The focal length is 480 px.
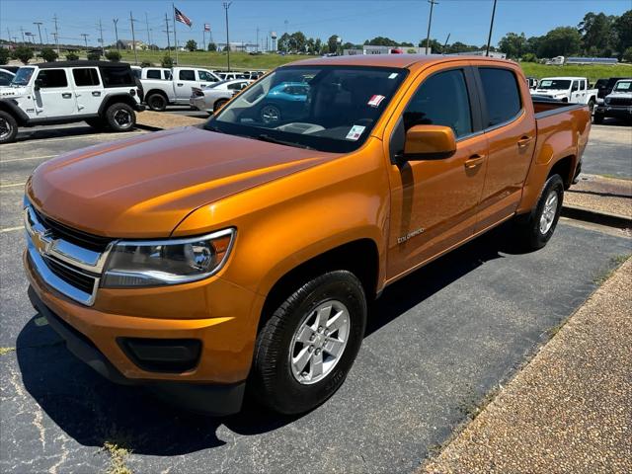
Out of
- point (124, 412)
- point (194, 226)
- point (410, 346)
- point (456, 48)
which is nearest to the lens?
point (194, 226)

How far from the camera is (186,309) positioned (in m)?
1.95

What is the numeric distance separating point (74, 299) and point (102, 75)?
510 inches

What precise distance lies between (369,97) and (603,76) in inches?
2810

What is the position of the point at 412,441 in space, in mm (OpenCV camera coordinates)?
(492, 1047, 2447)

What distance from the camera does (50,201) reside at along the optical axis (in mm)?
2301

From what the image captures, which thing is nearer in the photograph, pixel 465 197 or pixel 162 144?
pixel 162 144

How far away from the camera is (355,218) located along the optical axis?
2486 mm

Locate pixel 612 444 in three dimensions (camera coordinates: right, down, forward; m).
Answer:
(1.51, 1.06, 2.44)

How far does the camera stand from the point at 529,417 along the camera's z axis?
8.63 feet

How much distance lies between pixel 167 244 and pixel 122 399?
4.18ft

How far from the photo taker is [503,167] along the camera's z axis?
12.8ft

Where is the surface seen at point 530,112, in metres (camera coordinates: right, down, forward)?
(1.94, -1.13, 4.34)

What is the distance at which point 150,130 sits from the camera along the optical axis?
44.8ft

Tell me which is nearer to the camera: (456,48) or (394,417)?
(394,417)

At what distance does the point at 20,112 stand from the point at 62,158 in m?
10.9

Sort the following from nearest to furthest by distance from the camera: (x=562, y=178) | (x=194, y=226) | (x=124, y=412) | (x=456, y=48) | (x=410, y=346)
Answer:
(x=194, y=226) → (x=124, y=412) → (x=410, y=346) → (x=562, y=178) → (x=456, y=48)

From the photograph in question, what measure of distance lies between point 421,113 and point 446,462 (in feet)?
6.77

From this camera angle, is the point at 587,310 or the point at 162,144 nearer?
the point at 162,144

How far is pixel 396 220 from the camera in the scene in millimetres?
2883

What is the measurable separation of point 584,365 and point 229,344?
7.83 ft

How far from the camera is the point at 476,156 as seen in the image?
11.4 feet

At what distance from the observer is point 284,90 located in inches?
142
